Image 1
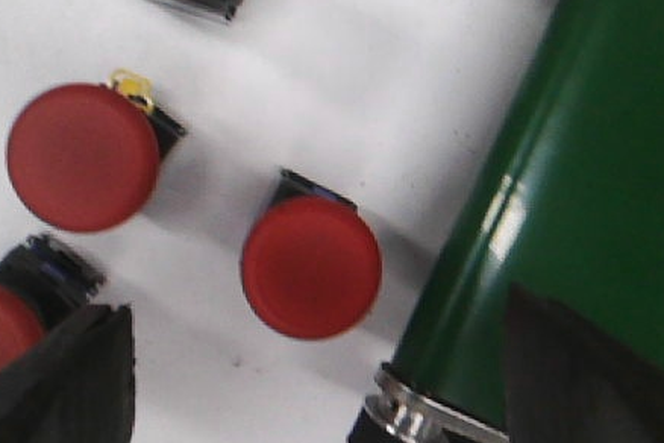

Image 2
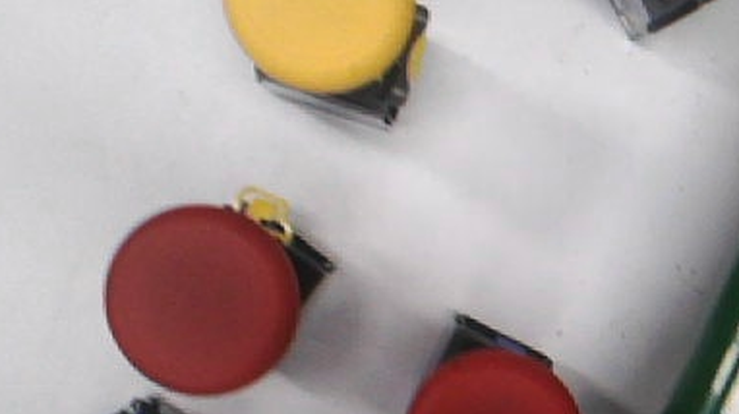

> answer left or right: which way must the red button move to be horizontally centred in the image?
right
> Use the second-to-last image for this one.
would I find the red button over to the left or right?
left
